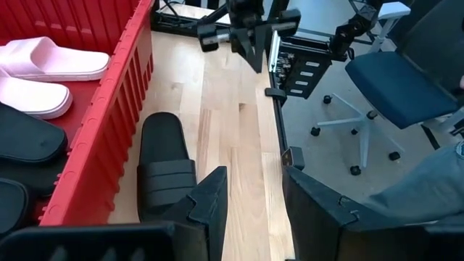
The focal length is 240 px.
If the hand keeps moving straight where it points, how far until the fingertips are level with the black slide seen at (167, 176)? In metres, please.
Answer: Around 0.240 m forward.
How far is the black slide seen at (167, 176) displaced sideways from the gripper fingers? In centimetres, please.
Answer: For the black slide seen at (167, 176): 12.0 cm left.
